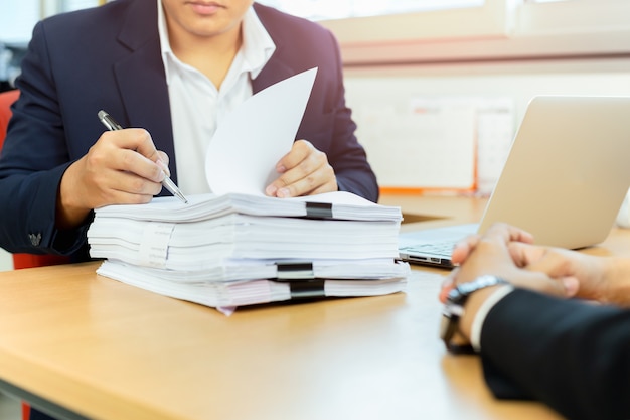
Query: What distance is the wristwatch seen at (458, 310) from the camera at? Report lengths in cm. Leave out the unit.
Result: 93.7
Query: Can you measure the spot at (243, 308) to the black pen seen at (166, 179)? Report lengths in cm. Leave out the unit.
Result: 21.2
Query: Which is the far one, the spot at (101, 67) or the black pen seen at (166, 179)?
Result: spot at (101, 67)
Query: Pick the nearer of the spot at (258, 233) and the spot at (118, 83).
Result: spot at (258, 233)
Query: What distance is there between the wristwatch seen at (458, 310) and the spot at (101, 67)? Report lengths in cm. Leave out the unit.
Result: 73.6
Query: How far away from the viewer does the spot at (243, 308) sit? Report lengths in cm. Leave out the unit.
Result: 105.9
